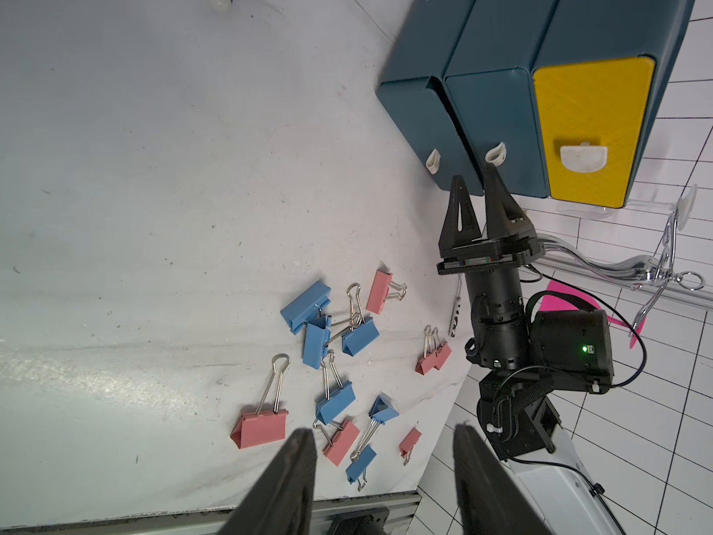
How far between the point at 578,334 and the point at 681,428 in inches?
27.03

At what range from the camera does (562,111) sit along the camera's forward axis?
213mm

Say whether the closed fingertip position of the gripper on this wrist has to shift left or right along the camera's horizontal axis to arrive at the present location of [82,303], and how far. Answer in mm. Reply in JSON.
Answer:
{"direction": "left", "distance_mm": 171}

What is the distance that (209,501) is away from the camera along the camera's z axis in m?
0.299

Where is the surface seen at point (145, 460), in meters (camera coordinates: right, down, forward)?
(-0.163, 0.141, 0.244)

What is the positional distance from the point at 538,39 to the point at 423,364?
0.460m

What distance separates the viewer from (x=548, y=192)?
11.83 inches

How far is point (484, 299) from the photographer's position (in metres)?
0.270

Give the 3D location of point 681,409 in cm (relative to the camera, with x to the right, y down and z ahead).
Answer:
(71.5, 29.2, 61.0)

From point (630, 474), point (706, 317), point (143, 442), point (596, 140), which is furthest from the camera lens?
point (706, 317)

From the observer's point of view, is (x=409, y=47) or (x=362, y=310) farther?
(x=362, y=310)

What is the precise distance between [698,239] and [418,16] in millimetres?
717

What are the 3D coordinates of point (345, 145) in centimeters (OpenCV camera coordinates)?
(-1.0, -11.5, 30.4)

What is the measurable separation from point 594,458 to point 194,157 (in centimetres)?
92.0

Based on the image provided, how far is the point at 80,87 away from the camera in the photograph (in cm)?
16.9

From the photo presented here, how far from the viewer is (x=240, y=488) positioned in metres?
0.323

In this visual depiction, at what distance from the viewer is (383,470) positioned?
572 mm

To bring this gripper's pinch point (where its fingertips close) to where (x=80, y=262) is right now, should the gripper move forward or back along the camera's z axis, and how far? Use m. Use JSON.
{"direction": "forward", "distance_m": 0.093}

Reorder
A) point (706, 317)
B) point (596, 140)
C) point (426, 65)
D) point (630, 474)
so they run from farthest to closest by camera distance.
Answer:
point (706, 317)
point (630, 474)
point (426, 65)
point (596, 140)

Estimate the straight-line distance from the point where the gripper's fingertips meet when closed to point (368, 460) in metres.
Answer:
0.455

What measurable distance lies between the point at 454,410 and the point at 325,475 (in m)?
0.533

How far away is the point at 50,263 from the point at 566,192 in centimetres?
40.1

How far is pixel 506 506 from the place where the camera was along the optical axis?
0.060 metres

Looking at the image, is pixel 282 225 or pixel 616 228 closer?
pixel 282 225

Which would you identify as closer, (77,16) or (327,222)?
(77,16)

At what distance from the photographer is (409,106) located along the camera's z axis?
11.39 inches

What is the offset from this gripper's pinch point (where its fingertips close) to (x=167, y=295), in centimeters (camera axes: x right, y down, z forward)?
(-14.1, -3.2, 13.0)
